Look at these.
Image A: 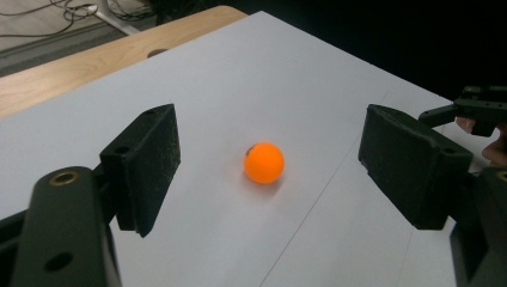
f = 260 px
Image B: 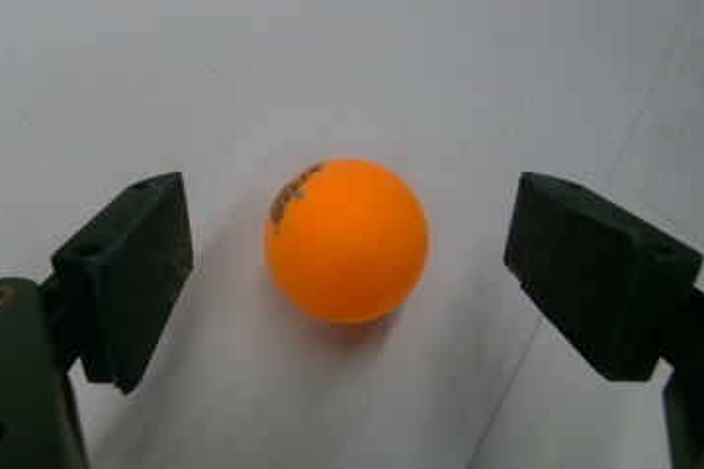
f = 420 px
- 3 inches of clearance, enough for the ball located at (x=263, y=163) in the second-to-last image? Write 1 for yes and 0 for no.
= 1
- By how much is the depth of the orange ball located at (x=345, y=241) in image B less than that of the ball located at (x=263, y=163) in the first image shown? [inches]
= 6.0
